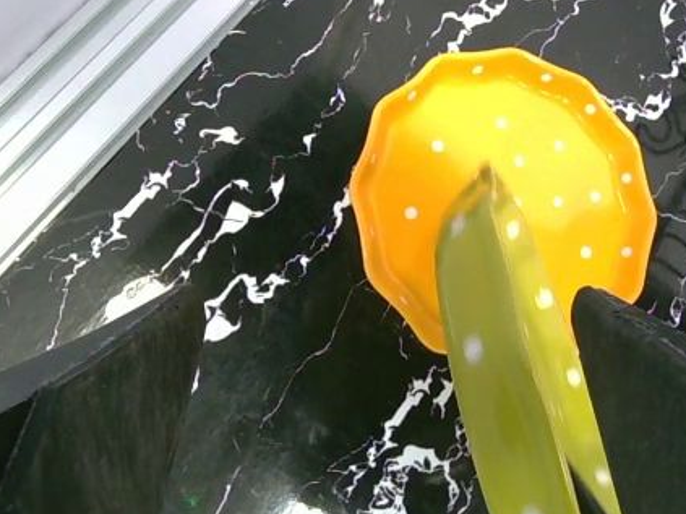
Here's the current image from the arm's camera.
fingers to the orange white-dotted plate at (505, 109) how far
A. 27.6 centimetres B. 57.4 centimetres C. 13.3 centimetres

A

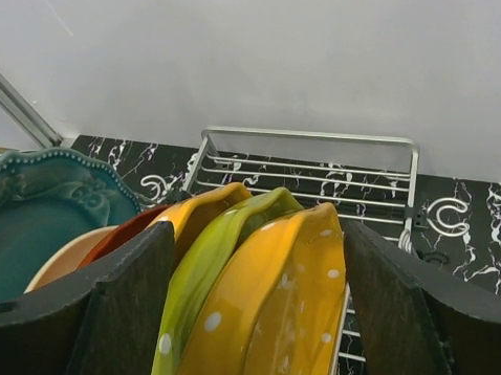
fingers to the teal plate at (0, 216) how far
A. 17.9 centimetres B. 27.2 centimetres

A

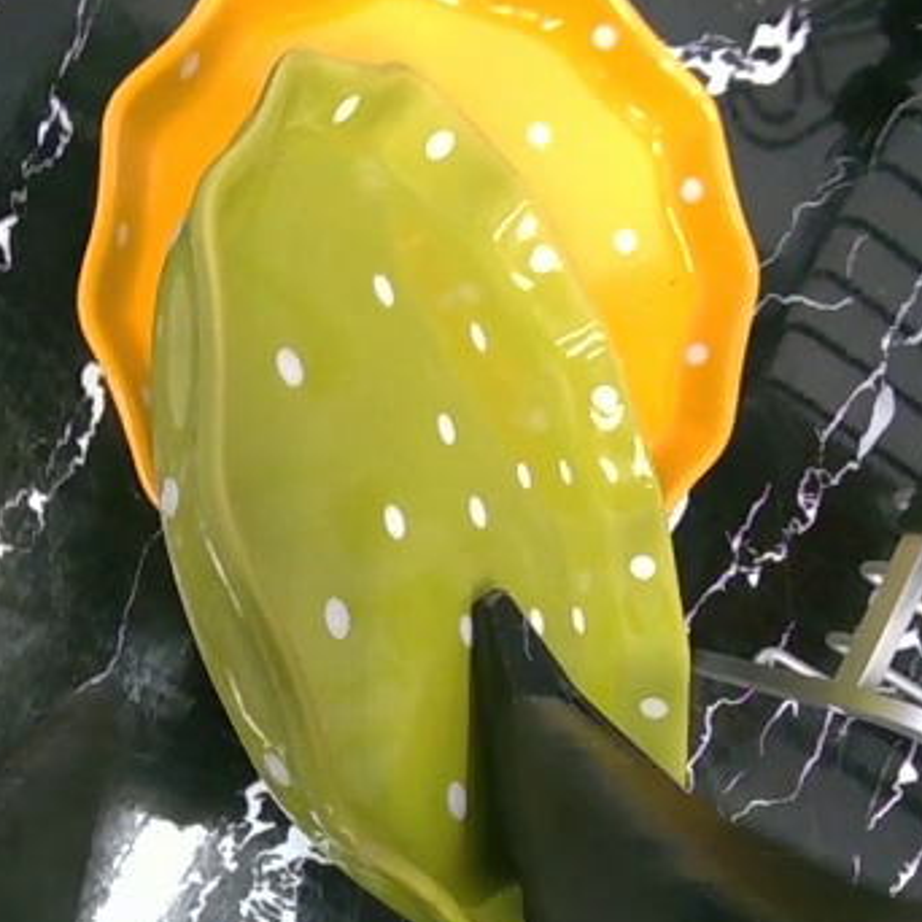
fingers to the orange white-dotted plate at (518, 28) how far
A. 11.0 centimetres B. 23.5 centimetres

B

